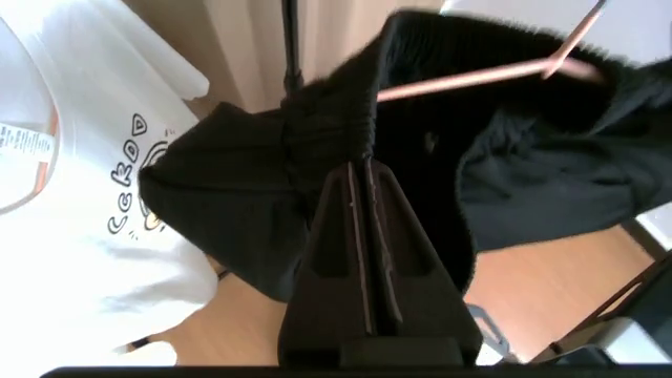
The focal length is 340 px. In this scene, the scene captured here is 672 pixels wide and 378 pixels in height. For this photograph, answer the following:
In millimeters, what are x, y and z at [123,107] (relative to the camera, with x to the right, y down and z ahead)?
(-276, -108, 446)

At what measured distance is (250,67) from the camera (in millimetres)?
868

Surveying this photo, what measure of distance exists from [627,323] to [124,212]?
2.087ft

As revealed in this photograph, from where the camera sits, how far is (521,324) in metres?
1.30

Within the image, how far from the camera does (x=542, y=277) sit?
135.5cm

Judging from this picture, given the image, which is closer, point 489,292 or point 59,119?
point 59,119

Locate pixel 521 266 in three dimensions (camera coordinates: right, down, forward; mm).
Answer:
(754, 306, 1367)

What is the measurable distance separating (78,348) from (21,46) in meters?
0.32

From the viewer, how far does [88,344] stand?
39.7cm

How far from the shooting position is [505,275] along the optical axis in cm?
135.4

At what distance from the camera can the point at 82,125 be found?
37.3 centimetres

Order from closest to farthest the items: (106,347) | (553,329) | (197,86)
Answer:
(106,347) < (197,86) < (553,329)

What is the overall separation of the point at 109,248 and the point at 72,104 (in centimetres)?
18.9

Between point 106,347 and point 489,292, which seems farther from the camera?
point 489,292

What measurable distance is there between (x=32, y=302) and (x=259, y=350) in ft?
3.88

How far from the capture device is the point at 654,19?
3.167ft

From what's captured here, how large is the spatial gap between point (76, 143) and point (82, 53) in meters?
0.10

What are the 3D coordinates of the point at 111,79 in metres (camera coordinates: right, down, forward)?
(-0.276, -0.138, 0.422)

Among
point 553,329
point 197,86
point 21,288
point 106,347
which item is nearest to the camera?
point 21,288

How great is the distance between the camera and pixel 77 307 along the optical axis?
37.8cm

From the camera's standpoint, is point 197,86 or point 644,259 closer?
point 197,86

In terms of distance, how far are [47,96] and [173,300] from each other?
1.114 ft

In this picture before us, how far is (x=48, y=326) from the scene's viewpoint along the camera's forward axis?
34.4 centimetres
